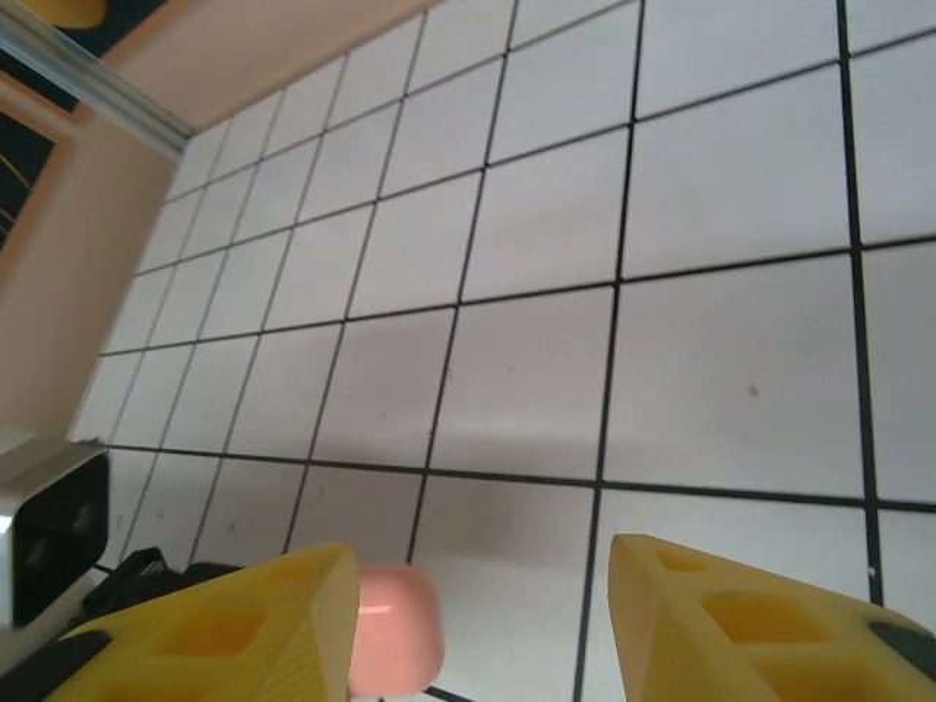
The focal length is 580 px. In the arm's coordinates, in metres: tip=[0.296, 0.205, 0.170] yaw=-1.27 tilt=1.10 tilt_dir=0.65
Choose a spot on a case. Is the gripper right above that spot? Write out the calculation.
Case: at (397, 629)
Spot straight below the gripper: (730, 633)
Offset right in the image ≈ -0.071 m
Offset up in the image ≈ -0.001 m
Image right, in the arm's axes = (cos(yaw), sin(yaw)) = (cos(-1.27), sin(-1.27)) = (0.296, -0.955)
Image up, in the arm's axes = (-sin(yaw), cos(yaw)) = (0.955, 0.296)
Move = offset right × image right + offset up × image up = -0.071 × (0.296, -0.955) + (-0.001) × (0.955, 0.296) = (-0.022, 0.068) m
New position = tip + move = (0.296, 0.205) + (-0.022, 0.068) = (0.274, 0.273) m
Length of the move = √((-0.022)² + 0.068²) = 0.071 m
Lined up (within 0.02 m)? 0.071 ≥ 0.02, so no
